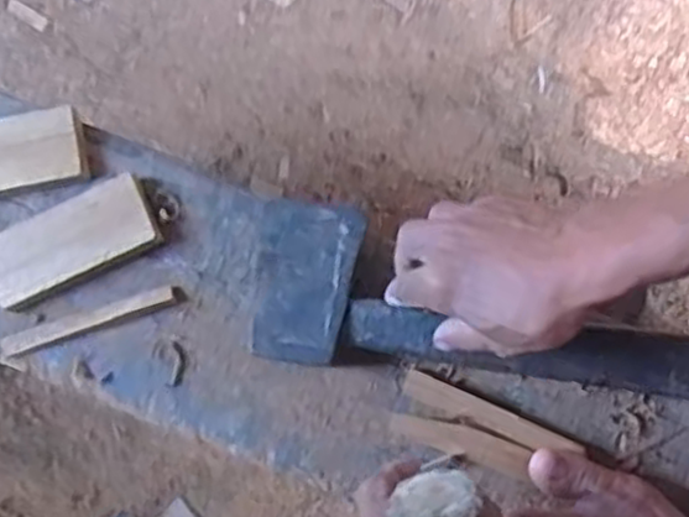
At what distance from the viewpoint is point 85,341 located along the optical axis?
0.657 meters

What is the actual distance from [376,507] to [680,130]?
0.910 metres

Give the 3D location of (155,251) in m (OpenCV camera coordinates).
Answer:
(-0.134, -0.004, 0.662)

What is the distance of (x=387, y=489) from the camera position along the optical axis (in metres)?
0.504

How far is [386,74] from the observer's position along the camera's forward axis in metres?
1.320

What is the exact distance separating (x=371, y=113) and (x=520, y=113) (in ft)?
0.695

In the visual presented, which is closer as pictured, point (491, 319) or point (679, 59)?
point (491, 319)

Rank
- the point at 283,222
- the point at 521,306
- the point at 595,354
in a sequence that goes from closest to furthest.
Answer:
the point at 521,306 → the point at 595,354 → the point at 283,222

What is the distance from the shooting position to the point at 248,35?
4.459 ft

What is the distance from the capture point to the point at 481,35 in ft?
4.247

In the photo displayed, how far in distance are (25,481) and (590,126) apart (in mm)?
876

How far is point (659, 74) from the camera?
1.248 m

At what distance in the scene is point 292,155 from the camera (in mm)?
1312

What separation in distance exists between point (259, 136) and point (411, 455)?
80.1 centimetres

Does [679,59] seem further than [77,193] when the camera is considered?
Yes

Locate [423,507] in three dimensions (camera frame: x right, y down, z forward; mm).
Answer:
(41, 130, 463)

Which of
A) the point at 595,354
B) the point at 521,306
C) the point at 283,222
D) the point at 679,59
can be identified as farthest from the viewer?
the point at 679,59

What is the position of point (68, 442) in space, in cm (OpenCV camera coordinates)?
(-34.3, 23.1, 115.8)

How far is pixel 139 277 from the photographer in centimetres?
66.2

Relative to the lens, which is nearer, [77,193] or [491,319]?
[491,319]

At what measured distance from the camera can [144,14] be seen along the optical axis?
1376mm

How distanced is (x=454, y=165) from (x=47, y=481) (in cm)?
67.9

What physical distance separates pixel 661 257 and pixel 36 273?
0.436 m
